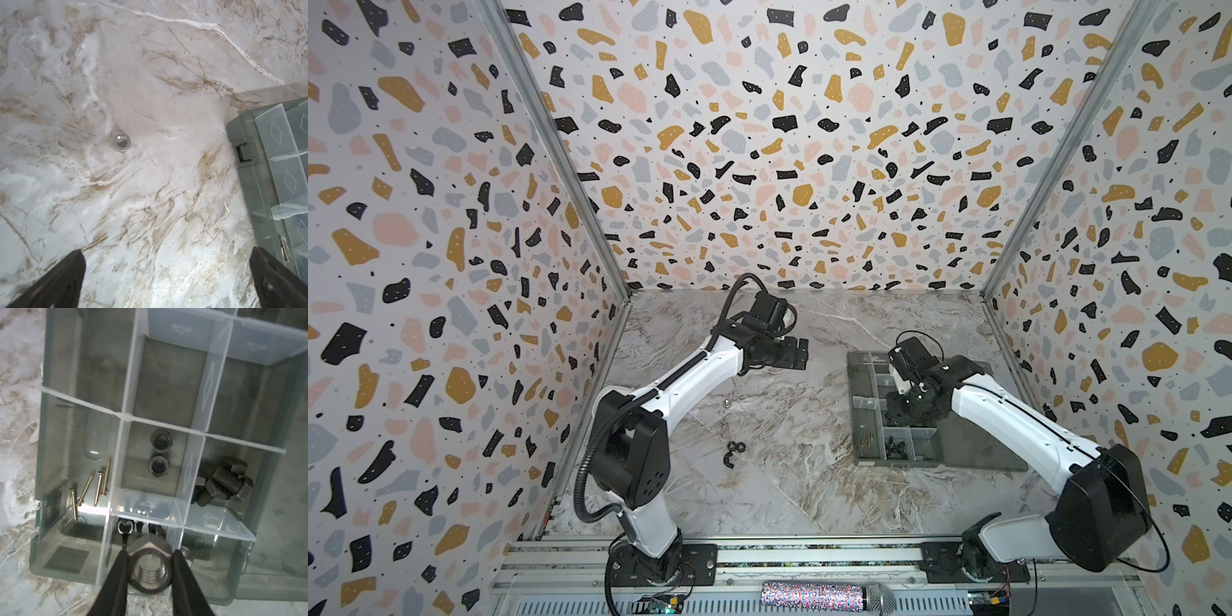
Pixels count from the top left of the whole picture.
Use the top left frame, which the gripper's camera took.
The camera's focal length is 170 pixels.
Q: The loose silver nut @ <121, 143> within 13 cm of the fingers' ends? Reply YES or NO.
A: NO.
